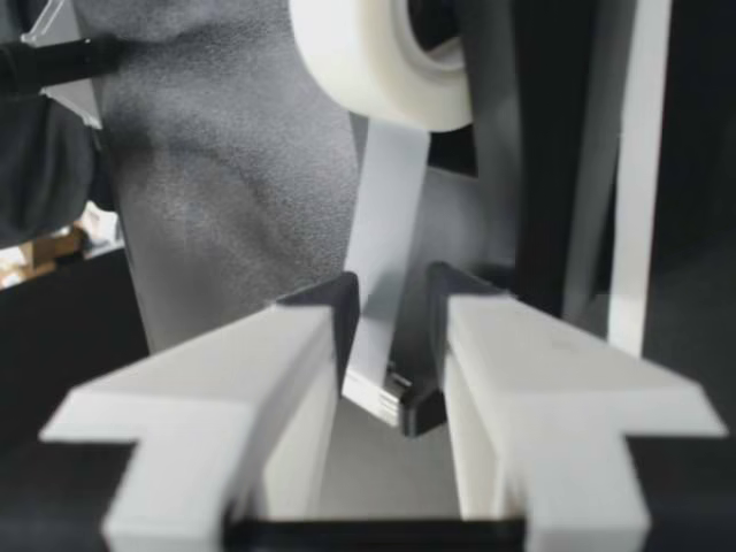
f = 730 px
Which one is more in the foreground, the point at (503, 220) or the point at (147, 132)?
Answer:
The point at (503, 220).
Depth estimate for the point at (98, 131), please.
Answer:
Approx. 39.5 cm.
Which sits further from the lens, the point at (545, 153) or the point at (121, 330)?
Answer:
The point at (121, 330).
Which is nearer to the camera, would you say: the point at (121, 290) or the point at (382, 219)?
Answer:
The point at (382, 219).
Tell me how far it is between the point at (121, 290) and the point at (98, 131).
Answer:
Approx. 144.3 cm.
